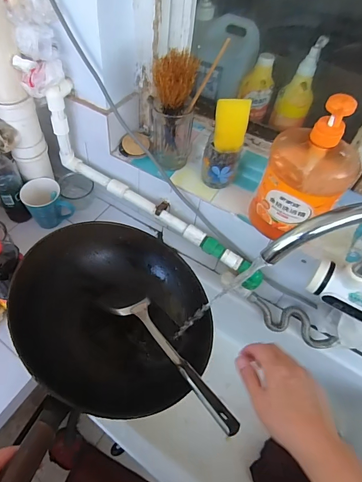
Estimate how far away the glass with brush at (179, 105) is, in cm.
61.7
